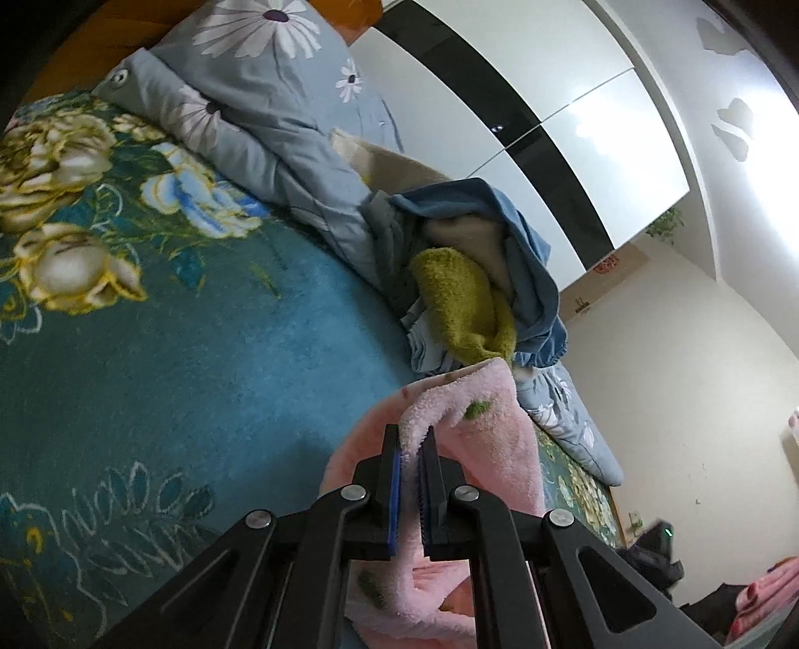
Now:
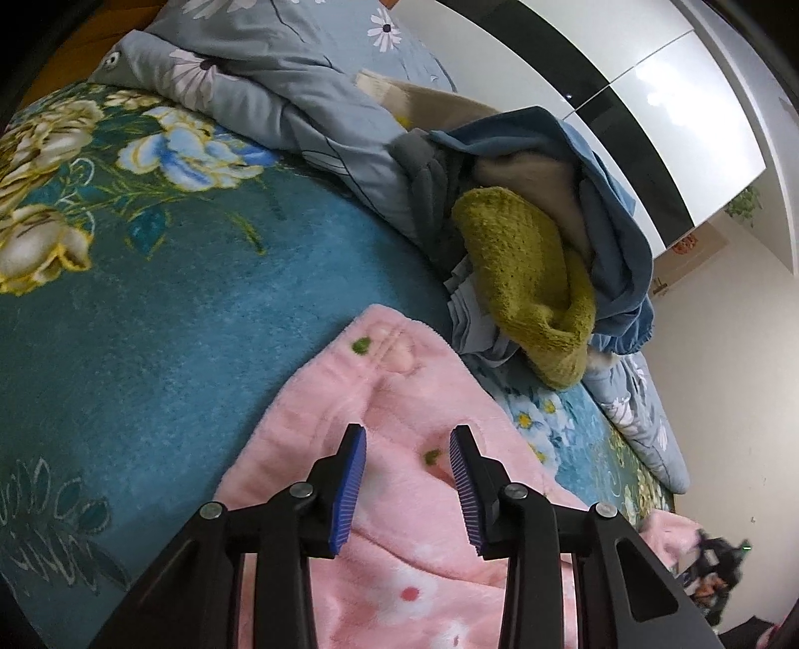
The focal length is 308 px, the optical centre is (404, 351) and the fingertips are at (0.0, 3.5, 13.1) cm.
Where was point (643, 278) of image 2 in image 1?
[552, 308]
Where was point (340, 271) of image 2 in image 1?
[332, 312]
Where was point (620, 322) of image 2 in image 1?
[536, 342]
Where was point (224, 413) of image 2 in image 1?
[283, 415]
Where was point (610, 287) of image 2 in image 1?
[527, 317]
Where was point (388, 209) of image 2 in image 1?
[357, 260]
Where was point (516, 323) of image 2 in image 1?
[460, 348]
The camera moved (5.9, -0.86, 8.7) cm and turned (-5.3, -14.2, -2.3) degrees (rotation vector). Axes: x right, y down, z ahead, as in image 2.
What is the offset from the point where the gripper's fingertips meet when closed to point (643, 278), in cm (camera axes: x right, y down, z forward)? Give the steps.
Match in image 1: (552, 308)
Lens distortion: too large to triangulate
Depth by eye ≈ 21.0 cm
Right of the camera ≈ 21.7 cm
Down from the camera ≈ -6.7 cm
From the fingertips = (right, down, depth) − fingertips = (21.7, -6.7, 21.0) − (0.0, 3.5, 13.1) = (21.7, -10.2, 7.9) cm
Is that point where the fingertips would close? no
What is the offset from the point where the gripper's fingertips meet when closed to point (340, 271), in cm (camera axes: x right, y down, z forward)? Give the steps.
Match in image 1: (332, 312)
Lens distortion: small
Corrected for the turn = (332, 312) rotated by (5.3, 14.2, 2.3) degrees = (411, 283)
Parallax in x = 411 − 340 = 71 px
Pixels from centre = 411 − 404 = 7 px
Depth = (focal length × move right − pixels from centre × move ahead) / parallax = (308 × 5.9 − 7 × 8.7) / 71 = (1817.2 − 60.9) / 71 = 1756.3 / 71 = 24.7 cm
Right of the camera ≈ -5.4 cm
Down from the camera ≈ -6.8 cm
From the fingertips = (right, down, depth) − fingertips = (-5.4, -6.8, 24.7) − (0.0, 3.5, 13.1) = (-5.4, -10.3, 11.6) cm
Is that point where the fingertips would close? no
